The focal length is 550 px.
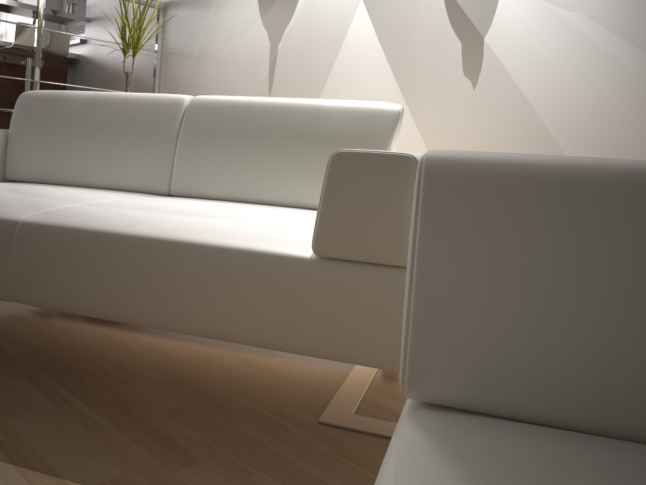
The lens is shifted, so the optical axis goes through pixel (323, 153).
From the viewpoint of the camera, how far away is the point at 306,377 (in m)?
1.40

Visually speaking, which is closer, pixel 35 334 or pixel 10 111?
pixel 35 334

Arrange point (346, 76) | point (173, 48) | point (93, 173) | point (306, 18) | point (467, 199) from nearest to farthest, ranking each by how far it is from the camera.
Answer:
point (467, 199), point (93, 173), point (346, 76), point (306, 18), point (173, 48)

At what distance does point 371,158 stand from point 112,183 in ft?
3.90

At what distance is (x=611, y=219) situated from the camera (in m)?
0.40

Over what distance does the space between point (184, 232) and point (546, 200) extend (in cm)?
87

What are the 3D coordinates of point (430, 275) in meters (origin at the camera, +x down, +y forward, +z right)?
(0.10, 0.44, 0.09)

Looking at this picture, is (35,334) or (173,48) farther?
(173,48)

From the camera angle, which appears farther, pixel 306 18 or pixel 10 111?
pixel 10 111

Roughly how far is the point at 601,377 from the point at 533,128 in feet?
5.65

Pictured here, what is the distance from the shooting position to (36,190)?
1.64m

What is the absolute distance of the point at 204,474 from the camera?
956mm

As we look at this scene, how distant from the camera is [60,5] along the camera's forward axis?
5.14 metres

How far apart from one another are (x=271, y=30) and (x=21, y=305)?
178 cm

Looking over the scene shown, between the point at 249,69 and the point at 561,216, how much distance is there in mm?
2775

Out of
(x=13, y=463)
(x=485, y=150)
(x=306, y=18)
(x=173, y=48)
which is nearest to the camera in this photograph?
(x=13, y=463)

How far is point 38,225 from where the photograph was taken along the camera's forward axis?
122 cm

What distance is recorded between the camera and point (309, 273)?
102 cm

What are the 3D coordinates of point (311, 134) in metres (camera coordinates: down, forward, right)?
(-0.06, 1.70, -0.03)

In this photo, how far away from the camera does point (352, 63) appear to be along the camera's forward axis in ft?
8.45

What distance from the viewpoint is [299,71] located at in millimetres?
2812

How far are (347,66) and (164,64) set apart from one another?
62.3 inches

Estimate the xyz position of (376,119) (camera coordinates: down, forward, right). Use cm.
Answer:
(-11, 167, 16)
